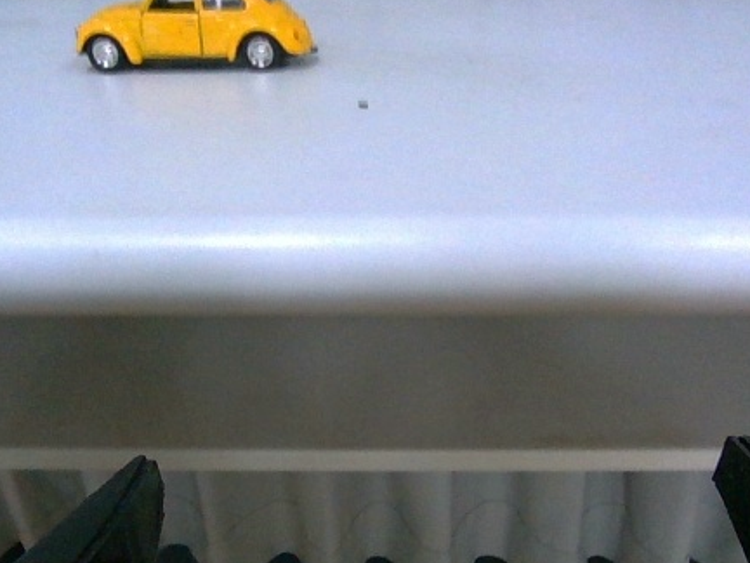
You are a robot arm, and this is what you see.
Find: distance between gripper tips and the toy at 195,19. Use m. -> 0.339
